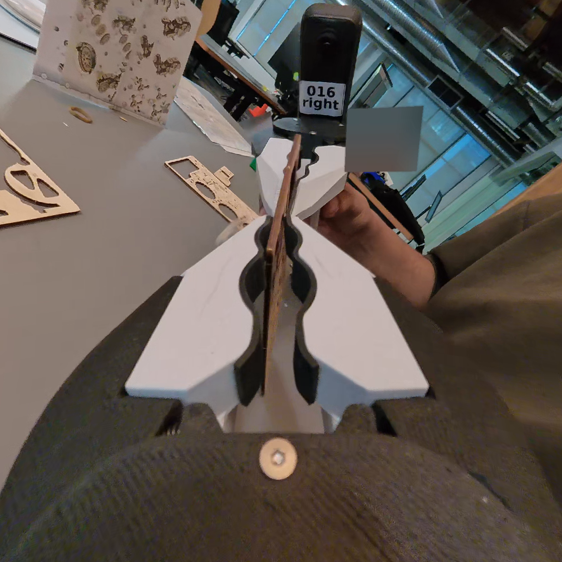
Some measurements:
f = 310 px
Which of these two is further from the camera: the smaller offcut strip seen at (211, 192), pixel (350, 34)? the smaller offcut strip seen at (211, 192)
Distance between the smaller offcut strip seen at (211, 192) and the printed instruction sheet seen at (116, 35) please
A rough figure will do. 20 cm
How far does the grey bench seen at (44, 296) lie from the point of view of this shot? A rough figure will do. 17 cm
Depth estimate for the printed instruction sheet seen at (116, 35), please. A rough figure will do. 31 cm
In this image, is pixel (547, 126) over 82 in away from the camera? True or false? true
